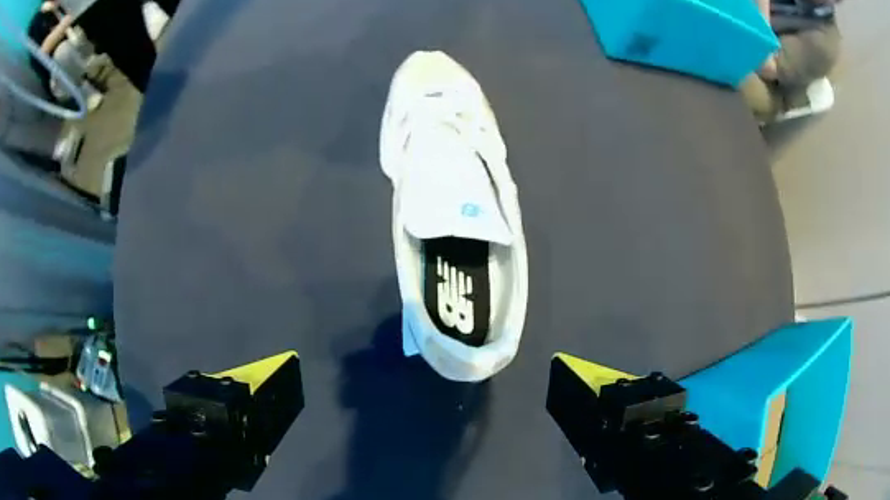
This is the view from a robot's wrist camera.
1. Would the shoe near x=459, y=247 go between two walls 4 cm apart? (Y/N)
N
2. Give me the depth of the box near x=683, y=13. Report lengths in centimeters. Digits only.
26.0
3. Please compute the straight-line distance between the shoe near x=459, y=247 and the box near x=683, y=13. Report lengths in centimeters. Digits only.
38.6
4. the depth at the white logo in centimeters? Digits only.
27.3
